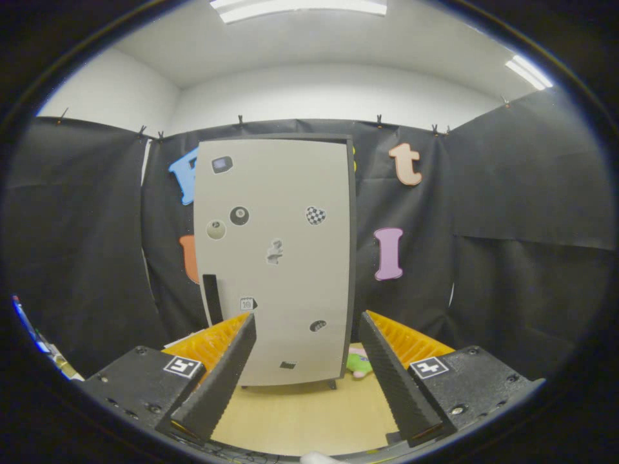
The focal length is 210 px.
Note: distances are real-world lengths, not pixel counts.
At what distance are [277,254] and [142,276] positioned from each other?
98.5 centimetres

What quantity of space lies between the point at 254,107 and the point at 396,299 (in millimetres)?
1586

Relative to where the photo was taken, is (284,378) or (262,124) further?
(262,124)

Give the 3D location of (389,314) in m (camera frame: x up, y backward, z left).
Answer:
(-0.533, -1.031, -0.459)

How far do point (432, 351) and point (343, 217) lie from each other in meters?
0.42

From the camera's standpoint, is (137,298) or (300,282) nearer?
(300,282)

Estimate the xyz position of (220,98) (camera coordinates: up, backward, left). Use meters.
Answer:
(1.097, -1.076, 0.625)

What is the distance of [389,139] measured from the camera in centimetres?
99.9

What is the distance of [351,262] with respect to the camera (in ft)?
1.63

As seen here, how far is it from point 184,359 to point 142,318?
1.25 meters

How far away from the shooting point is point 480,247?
0.77 metres

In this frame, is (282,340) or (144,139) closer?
(282,340)

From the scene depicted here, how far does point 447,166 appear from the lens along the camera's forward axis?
956 millimetres

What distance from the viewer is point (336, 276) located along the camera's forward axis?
49.4 centimetres

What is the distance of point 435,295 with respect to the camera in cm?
98.6

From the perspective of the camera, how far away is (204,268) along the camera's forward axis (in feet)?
1.35

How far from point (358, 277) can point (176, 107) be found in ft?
6.22

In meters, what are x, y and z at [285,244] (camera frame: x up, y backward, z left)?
(-0.033, -0.468, 0.055)

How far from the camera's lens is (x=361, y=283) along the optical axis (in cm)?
102.7

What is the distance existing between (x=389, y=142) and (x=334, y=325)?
1.06 m

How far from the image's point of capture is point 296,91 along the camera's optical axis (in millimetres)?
1055
